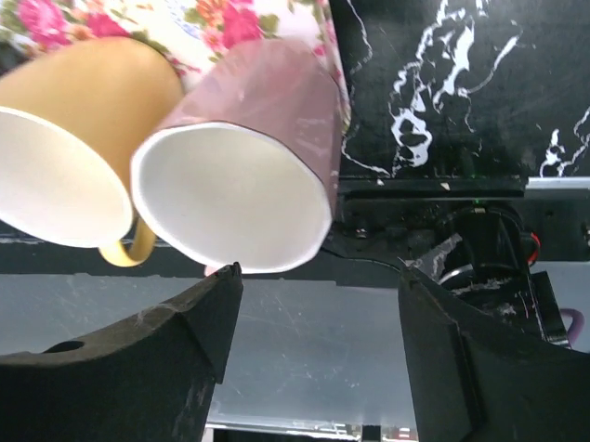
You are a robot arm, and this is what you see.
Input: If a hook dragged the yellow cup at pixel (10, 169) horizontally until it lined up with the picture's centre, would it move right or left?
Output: Right
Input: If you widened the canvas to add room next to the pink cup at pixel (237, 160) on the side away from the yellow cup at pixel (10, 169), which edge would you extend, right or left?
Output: Right
